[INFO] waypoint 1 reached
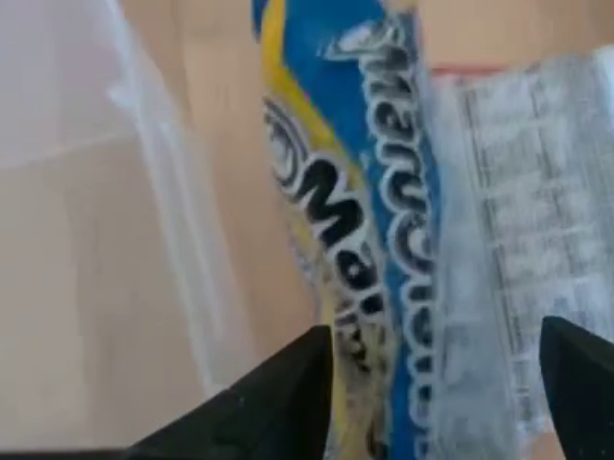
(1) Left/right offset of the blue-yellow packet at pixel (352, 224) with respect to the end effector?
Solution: 1.7 cm left
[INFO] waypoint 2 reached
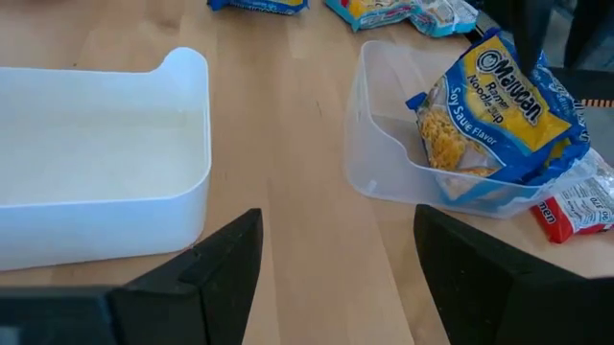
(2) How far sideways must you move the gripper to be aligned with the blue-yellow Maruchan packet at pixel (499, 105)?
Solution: 15.4 cm right
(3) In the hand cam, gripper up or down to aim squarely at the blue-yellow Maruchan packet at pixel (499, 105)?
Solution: Up
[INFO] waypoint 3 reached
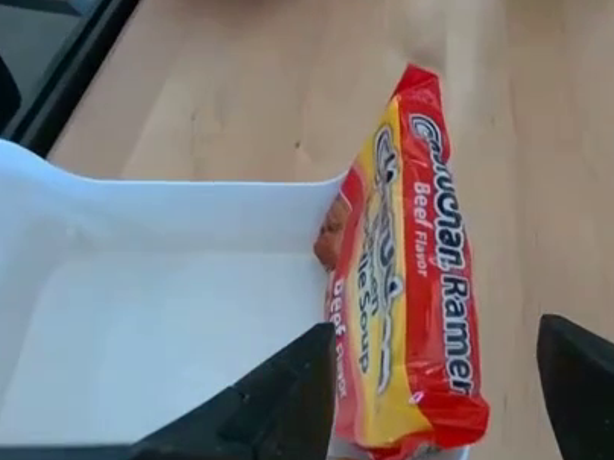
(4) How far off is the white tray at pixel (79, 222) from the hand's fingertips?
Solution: 20.3 cm
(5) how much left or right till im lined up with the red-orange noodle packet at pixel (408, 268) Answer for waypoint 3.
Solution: 0.3 cm left
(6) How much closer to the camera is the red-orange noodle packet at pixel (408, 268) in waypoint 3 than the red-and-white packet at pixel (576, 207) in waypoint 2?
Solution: 15.1 cm
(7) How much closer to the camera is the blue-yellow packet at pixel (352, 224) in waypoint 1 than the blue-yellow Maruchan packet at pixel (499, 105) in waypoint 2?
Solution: 15.4 cm
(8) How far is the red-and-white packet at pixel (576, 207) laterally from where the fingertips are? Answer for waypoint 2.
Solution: 24.5 cm right
